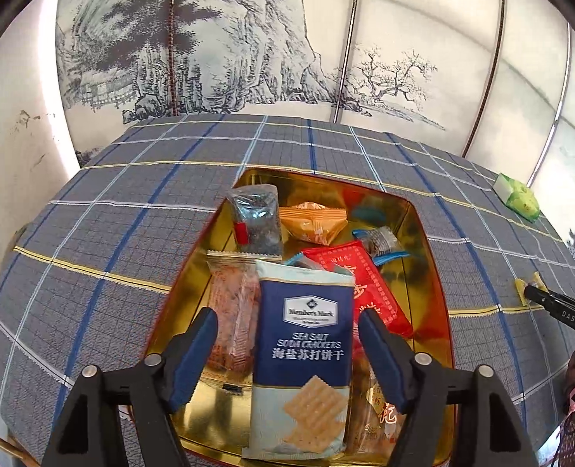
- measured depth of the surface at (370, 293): 180 mm
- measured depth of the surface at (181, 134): 434 mm
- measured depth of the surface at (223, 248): 207 mm
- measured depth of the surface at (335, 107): 642 mm
